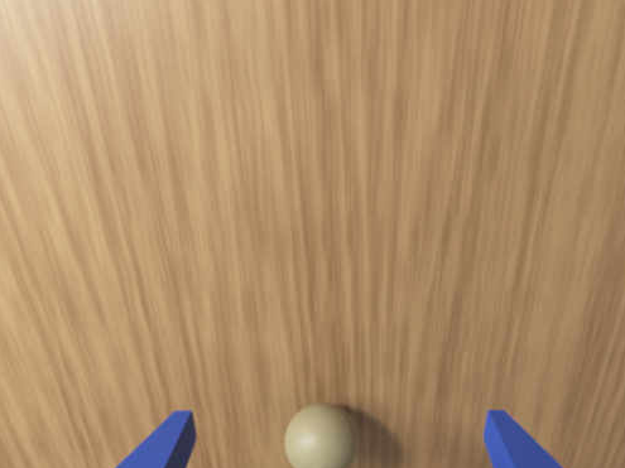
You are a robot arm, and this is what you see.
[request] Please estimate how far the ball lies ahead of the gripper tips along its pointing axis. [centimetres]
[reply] Looks like 8 cm.
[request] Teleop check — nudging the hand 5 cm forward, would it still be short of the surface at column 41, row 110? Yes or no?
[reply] Yes.
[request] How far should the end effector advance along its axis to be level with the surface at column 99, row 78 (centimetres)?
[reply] 12 cm ahead.
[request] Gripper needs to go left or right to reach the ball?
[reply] left
